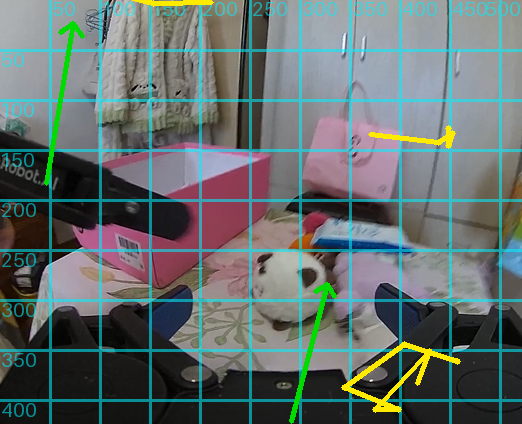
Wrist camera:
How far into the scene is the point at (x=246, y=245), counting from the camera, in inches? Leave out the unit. 17.4
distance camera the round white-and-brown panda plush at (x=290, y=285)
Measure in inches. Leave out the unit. 10.4
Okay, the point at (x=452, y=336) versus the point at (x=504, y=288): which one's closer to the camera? point at (x=452, y=336)
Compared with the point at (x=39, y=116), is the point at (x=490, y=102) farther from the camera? no
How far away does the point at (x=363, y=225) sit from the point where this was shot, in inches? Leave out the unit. 15.4
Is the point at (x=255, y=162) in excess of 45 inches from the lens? no
